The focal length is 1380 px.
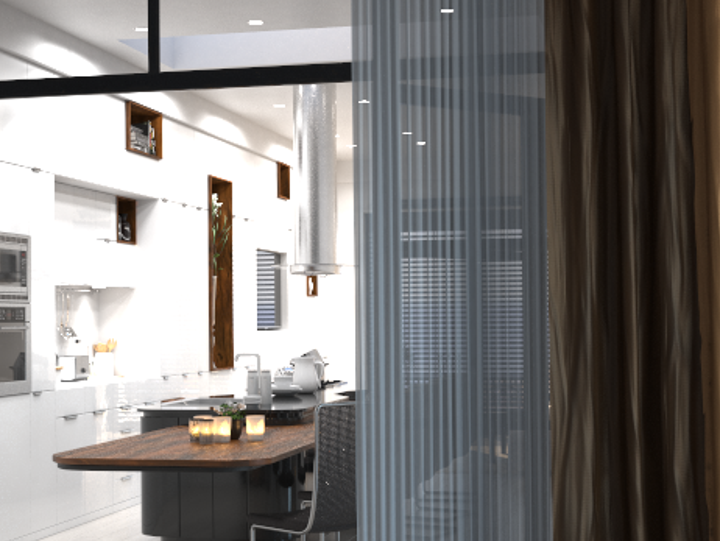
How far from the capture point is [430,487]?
3677 mm

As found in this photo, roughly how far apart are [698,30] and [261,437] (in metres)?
3.94

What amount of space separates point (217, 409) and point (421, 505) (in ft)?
11.3

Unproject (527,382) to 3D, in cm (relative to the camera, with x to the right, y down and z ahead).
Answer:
(44, 30, 365)

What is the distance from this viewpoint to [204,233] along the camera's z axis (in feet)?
40.2

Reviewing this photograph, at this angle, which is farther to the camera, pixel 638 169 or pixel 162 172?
pixel 162 172

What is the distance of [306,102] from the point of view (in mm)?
10881

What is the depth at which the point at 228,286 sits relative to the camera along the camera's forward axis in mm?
12924

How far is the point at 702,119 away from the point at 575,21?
408 millimetres

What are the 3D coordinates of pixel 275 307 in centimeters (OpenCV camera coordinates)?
(-91, 40, 1474)

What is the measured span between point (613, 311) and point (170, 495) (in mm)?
5006

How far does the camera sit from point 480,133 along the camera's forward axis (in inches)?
146

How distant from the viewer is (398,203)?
3.73m

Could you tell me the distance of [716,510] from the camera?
3421mm

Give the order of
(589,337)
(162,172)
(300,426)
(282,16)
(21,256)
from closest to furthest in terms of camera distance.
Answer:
(589,337) → (282,16) → (300,426) → (21,256) → (162,172)

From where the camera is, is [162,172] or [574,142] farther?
[162,172]

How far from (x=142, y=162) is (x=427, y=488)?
7458 mm

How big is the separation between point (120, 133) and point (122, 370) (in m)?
2.01

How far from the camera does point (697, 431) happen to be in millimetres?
3500

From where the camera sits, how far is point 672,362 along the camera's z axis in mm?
3489

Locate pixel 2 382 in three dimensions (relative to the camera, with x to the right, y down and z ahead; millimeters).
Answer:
(-2181, 685, 8373)

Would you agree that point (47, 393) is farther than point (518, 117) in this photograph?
Yes

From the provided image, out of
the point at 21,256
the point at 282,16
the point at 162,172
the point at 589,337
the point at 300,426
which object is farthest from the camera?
the point at 162,172
